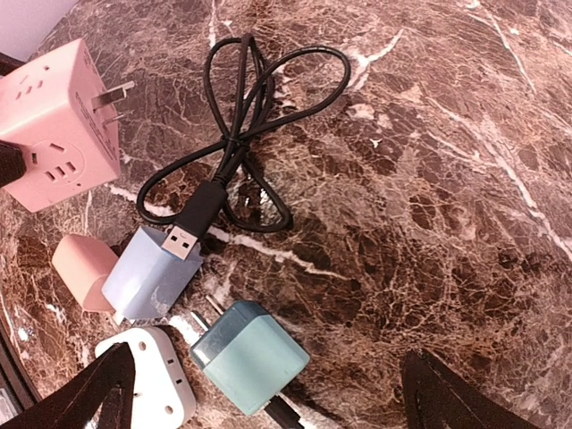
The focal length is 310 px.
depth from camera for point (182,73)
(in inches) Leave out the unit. 8.5
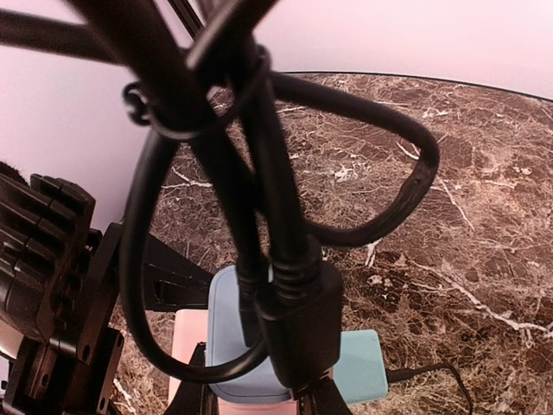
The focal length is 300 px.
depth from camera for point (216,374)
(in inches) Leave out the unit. 3.1
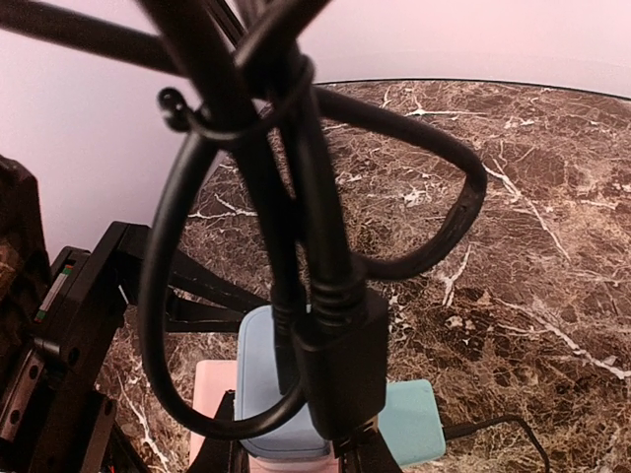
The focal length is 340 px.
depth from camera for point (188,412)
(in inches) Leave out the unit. 2.6
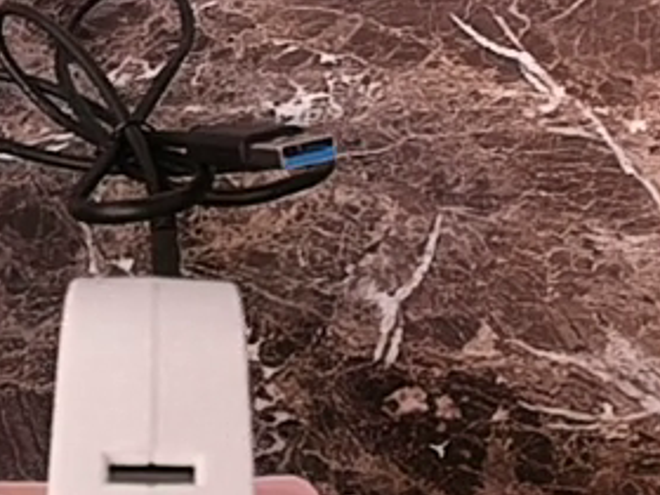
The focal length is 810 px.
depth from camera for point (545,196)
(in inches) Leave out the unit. 13.0
